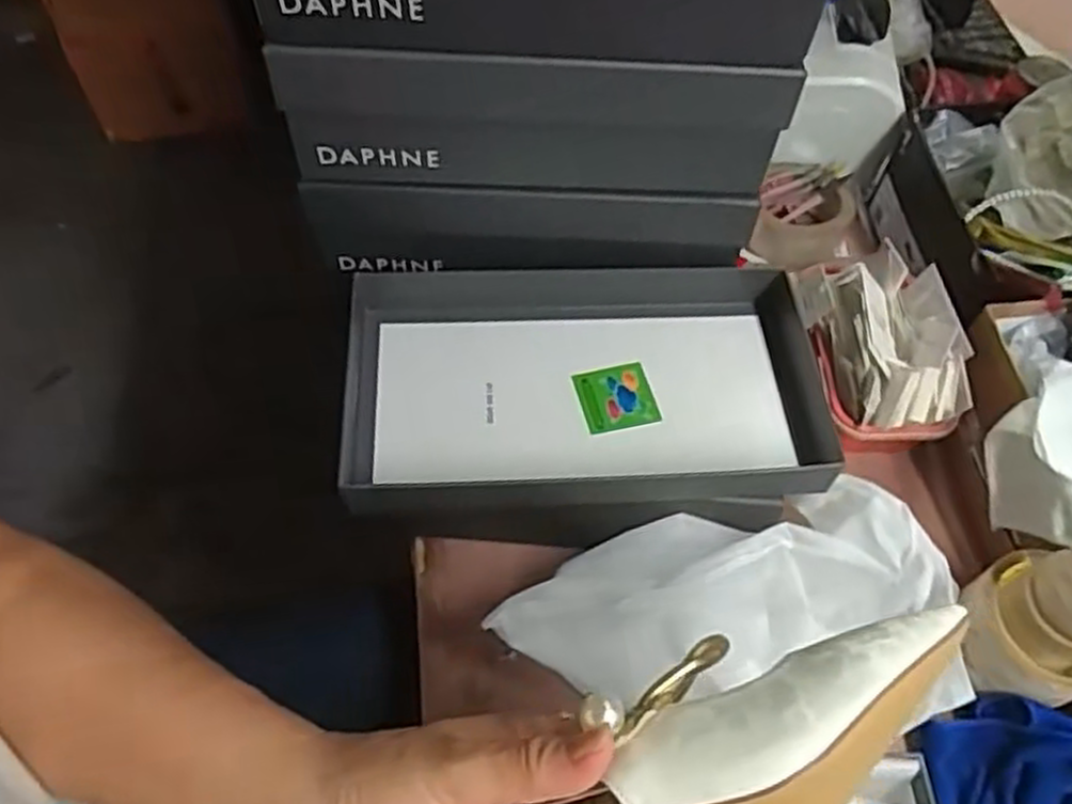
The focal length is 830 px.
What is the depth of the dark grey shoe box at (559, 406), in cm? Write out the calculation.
Edge pixels: (344, 397), (820, 378)
Actual span ≈ 32.3 cm
Span in pixels = √((820 - 344)² + (397 - 378)²) = 476 px
Distance from the camera = focal length × actual span / span in pixels = 830 × 32.3 / 476 = 56.3 cm
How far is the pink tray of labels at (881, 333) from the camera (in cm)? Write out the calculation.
Edge pixels: (882, 243), (940, 439)
Actual span ≈ 15.8 cm
Span in pixels = √((940 - 882)² + (439 - 243)²) = 204 px
Distance from the camera = focal length × actual span / span in pixels = 830 × 15.8 / 204 = 64.3 cm
